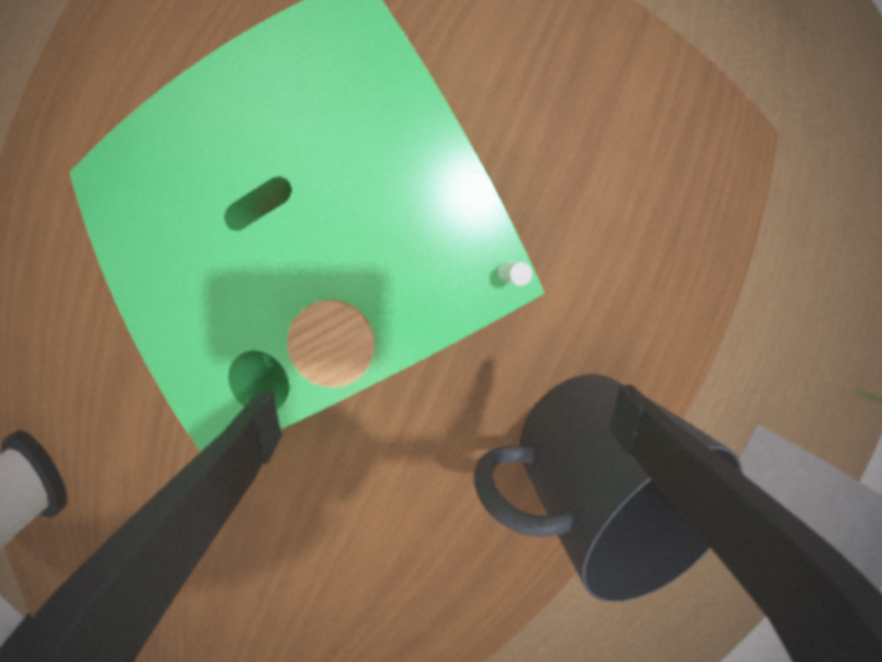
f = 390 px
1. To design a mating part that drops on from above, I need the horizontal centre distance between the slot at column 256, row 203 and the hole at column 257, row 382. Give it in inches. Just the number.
3.1
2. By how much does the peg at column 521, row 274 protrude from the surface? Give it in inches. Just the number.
0.7
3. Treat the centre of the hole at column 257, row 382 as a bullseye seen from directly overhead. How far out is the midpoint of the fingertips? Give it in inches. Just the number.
3.2
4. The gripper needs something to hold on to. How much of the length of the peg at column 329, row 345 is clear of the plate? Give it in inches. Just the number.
0.3
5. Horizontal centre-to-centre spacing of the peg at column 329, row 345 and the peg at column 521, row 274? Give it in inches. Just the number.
3.2
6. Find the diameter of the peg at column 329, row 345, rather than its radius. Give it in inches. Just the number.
1.4
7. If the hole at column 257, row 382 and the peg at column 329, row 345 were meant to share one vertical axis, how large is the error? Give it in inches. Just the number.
1.6
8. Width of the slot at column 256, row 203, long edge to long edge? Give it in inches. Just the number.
0.5
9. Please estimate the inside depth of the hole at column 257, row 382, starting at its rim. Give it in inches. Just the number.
2.0
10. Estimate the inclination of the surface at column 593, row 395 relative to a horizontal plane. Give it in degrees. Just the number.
88
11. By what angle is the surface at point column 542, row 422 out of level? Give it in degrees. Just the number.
87
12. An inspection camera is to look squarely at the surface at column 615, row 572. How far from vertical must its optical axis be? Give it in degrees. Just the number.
90
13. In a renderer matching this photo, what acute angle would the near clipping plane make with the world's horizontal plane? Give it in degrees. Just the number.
14
